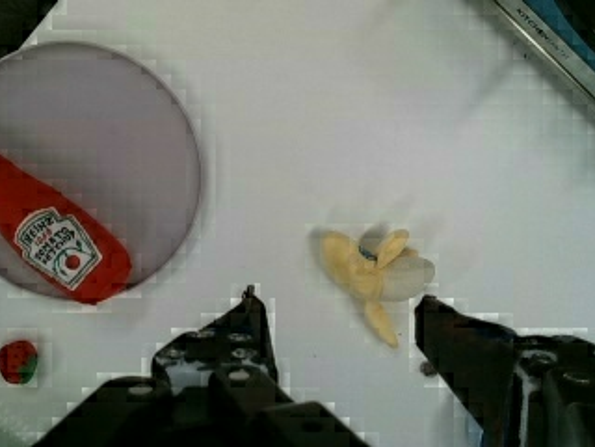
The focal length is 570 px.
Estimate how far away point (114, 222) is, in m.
0.558
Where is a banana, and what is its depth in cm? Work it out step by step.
Position in the image: (372, 272)
Opposite edges: (351, 295), (409, 248)
Span in the image = √((409 − 351)² + (295 − 248)²) = 75 px
Actual span ≈ 7.4 cm
Distance = focal length × actual span / span in the image = 570 × 7.4 / 75 = 56.2 cm
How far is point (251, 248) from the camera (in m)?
0.572
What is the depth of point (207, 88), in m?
0.574
